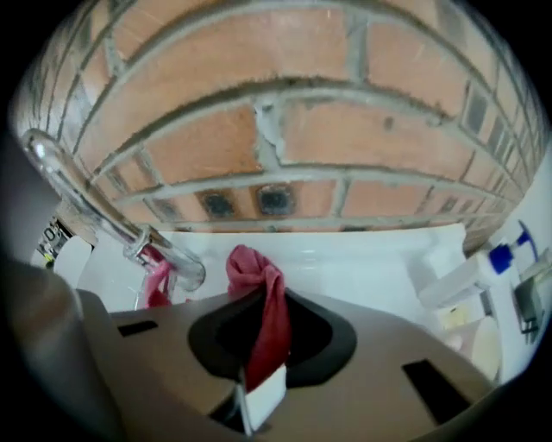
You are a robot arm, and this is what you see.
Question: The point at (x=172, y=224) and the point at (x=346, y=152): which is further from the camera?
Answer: The farther one is the point at (x=172, y=224).

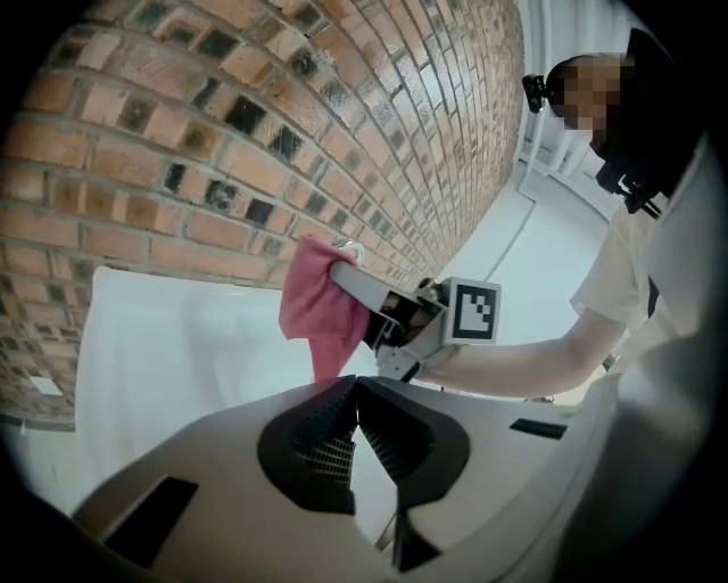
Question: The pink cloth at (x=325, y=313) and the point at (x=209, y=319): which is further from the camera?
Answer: The farther one is the point at (x=209, y=319).

